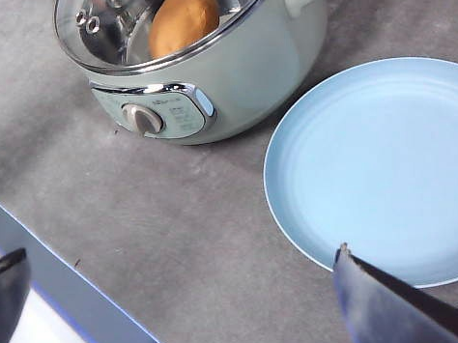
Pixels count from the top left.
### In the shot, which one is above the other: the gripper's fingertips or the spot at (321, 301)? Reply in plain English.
The gripper's fingertips appear above the spot at (321, 301) in the shot.

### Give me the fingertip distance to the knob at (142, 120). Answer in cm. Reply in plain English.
Around 26.5cm, I'd say.

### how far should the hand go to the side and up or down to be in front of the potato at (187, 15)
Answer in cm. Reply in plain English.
About 0.5cm right and 6.5cm up.

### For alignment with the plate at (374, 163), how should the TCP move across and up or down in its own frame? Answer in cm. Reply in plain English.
You'd move 16.2cm right and 5.1cm down.

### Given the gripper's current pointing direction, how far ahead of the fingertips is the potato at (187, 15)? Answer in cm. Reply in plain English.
Close to 30.7cm.

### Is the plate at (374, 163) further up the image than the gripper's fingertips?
Yes.

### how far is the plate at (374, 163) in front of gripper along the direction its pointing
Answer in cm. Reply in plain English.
23.2cm in the pointing direction.

